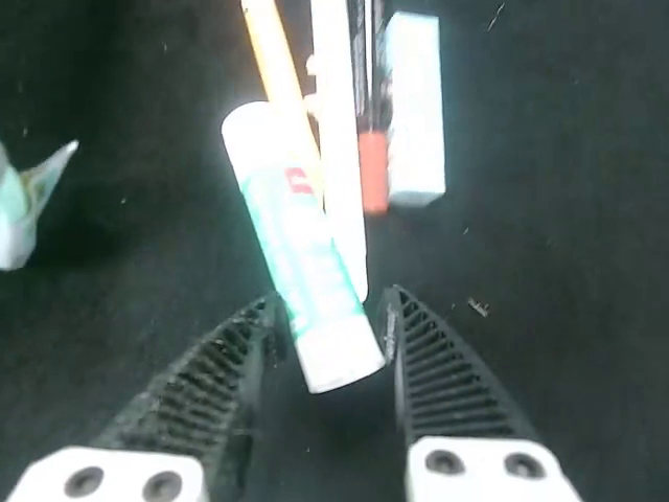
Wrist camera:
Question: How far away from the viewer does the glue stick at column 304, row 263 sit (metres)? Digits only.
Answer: 0.120

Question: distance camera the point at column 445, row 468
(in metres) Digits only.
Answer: 0.078

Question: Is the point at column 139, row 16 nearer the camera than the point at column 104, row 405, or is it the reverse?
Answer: point at column 104, row 405

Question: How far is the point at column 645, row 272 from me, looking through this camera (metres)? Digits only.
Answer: 0.178

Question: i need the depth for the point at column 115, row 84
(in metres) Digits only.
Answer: 0.157

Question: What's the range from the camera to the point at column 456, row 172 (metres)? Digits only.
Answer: 0.172

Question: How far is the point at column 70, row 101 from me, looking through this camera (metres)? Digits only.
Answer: 0.153

